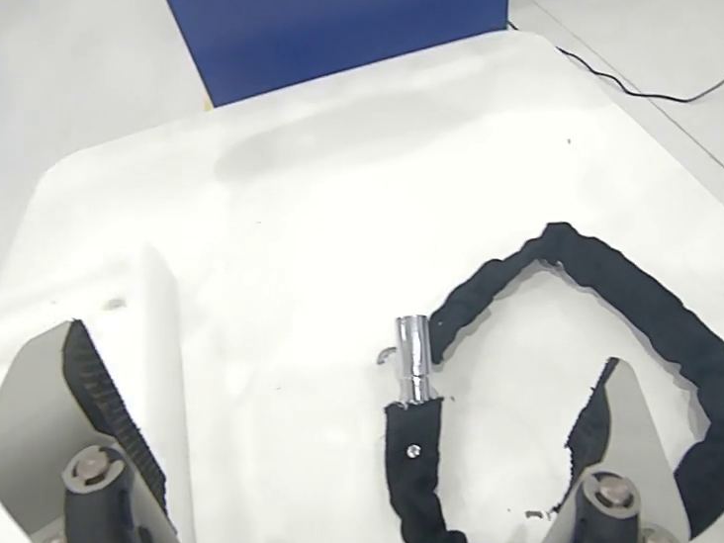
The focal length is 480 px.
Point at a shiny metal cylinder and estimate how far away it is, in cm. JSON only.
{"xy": [411, 329], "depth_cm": 26.1}
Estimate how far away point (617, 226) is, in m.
0.337
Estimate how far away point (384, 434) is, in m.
0.277
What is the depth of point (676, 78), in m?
1.453
